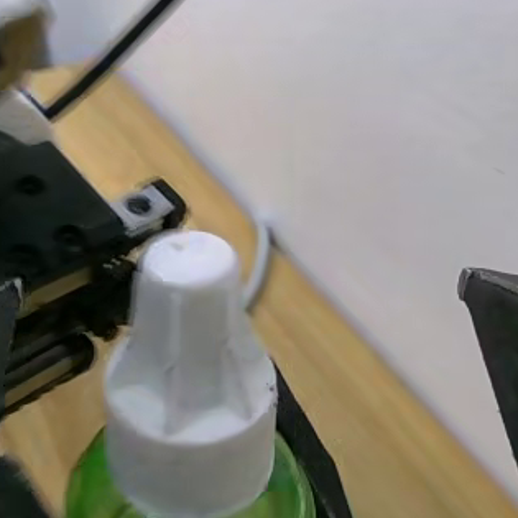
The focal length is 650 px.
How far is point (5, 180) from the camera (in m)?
0.136
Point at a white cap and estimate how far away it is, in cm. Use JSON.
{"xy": [191, 380], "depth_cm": 11.1}
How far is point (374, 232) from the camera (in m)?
0.332
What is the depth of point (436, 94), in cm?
26.5
